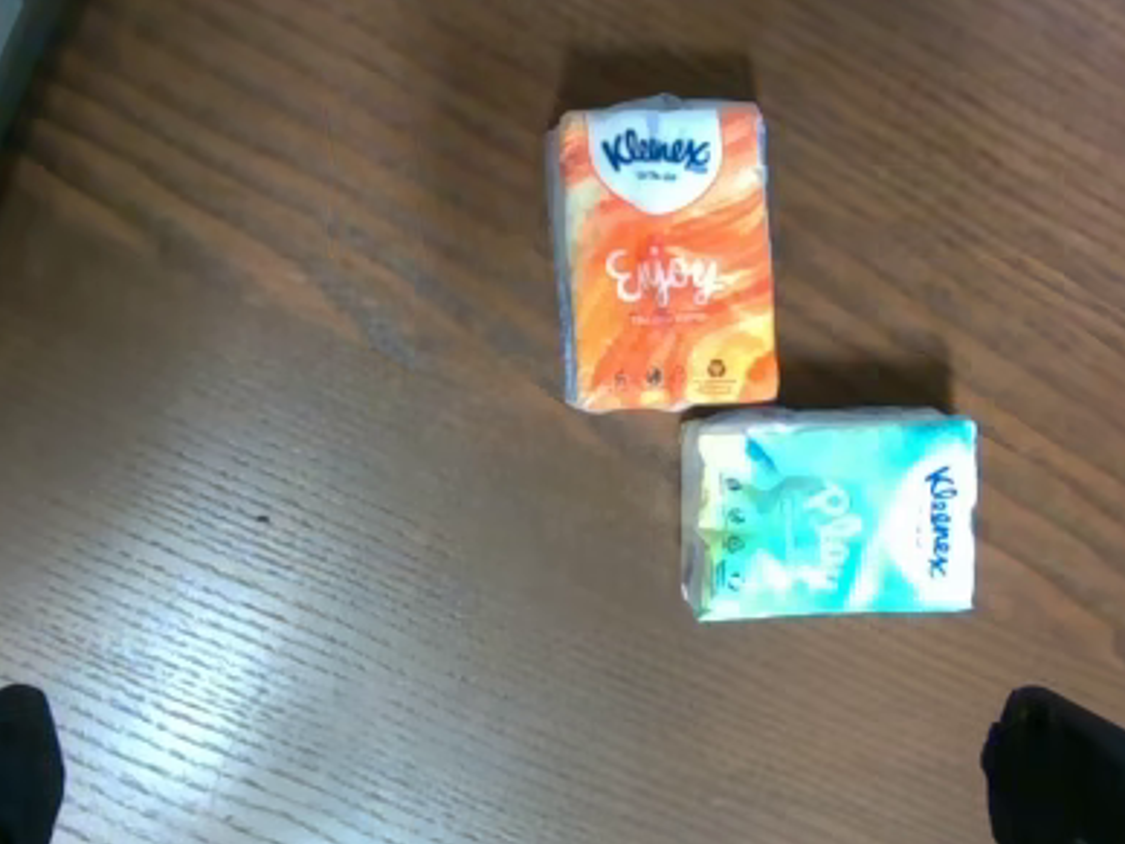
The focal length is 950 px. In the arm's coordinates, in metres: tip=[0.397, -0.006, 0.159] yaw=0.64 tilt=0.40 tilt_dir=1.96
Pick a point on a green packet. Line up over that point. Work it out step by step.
Green packet: at (827, 494)
Spot straight below the gripper: (446, 492)
Error right in the image: about 0.094 m
Error up in the image: about 0.004 m
Image right, in the arm's axes = (cos(yaw), sin(yaw)) = (cos(0.64), sin(0.64)) = (0.802, 0.597)
Image up, in the arm's axes = (-sin(yaw), cos(yaw)) = (-0.597, 0.802)
Move = error right * image right + error up * image up = 0.094 * (0.802, 0.597) + 0.004 * (-0.597, 0.802) = (0.073, 0.059) m
New position = tip + move = (0.397, -0.006) + (0.073, 0.059) = (0.470, 0.053) m
Length of the move = sqrt(0.073^2 + 0.059^2) = 0.094 m
Lined up before moving (within 0.02 m)? 0.094 >= 0.02, so no
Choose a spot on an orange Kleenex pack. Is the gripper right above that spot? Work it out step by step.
Orange Kleenex pack: at (653, 160)
Spot straight below the gripper: (446, 492)
Error right in the image: about 0.049 m
Error up in the image: about 0.086 m
Image right, in the arm's axes = (cos(yaw), sin(yaw)) = (cos(0.64), sin(0.64)) = (0.802, 0.597)
Image up, in the arm's axes = (-sin(yaw), cos(yaw)) = (-0.597, 0.802)
Move = error right * image right + error up * image up = 0.049 * (0.802, 0.597) + 0.086 * (-0.597, 0.802) = (-0.012, 0.098) m
New position = tip + move = (0.397, -0.006) + (-0.012, 0.098) = (0.385, 0.092) m
Length of the move = sqrt((-0.012)^2 + 0.098^2) = 0.099 m
Lined up (within 0.02 m)? 0.099 >= 0.02, so no
